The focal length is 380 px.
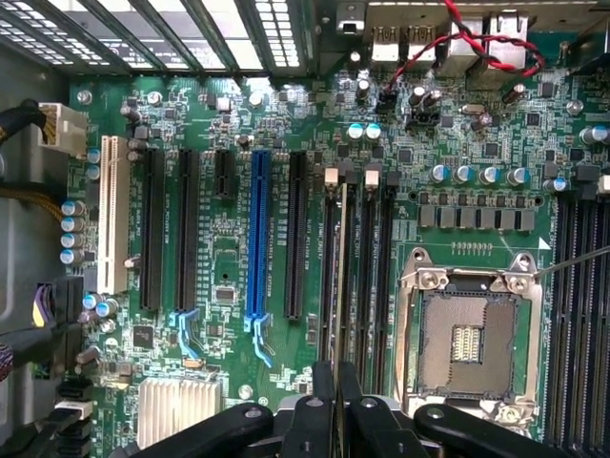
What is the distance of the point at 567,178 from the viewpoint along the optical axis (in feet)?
0.653

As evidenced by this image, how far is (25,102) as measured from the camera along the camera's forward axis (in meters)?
0.196

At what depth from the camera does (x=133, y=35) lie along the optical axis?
170mm

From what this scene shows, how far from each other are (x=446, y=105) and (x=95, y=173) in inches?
7.75

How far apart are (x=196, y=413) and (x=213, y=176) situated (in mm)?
134

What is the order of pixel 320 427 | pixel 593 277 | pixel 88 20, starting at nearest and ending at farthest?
pixel 320 427
pixel 88 20
pixel 593 277

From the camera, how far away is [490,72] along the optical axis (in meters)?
0.177

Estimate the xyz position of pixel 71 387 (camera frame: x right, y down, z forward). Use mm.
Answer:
(-133, 88, 213)

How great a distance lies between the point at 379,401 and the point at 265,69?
171 millimetres

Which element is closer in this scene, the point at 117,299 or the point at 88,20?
the point at 88,20

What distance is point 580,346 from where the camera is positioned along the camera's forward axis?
0.199 meters

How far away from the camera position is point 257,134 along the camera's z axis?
21.1 centimetres

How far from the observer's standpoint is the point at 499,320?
7.93 inches

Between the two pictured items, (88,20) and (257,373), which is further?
(257,373)

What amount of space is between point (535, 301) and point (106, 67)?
0.266 metres

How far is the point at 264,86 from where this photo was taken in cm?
21.0

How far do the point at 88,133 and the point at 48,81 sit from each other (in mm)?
34

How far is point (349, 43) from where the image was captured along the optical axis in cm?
19.8

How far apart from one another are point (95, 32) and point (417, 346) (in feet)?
0.731

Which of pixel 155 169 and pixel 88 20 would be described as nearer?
pixel 88 20

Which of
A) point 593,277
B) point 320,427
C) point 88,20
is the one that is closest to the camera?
point 320,427

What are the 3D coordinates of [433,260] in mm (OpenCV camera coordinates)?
(71, 15, 205)

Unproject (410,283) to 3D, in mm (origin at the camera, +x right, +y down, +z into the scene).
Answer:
(58, 28, 205)
